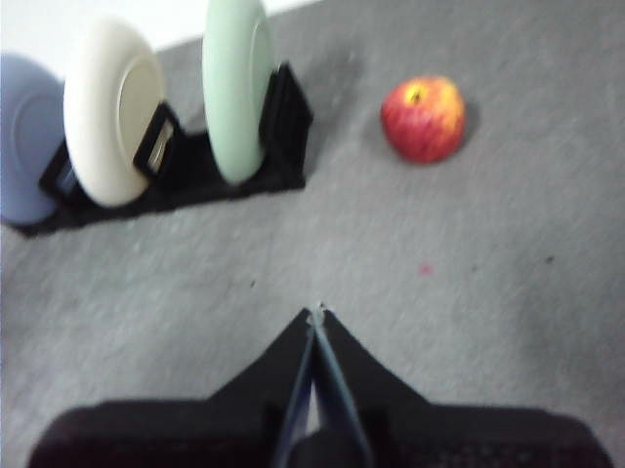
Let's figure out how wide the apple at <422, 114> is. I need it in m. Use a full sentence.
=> For the apple at <422, 114>, the width is 0.071m.
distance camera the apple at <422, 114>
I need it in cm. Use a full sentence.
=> From the lens, the apple at <422, 114> is about 37.5cm away.
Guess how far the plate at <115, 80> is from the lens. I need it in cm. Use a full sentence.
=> From the lens, the plate at <115, 80> is about 41.5cm away.
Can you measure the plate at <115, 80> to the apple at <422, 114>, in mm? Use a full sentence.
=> From the plate at <115, 80> to the apple at <422, 114> it is 285mm.
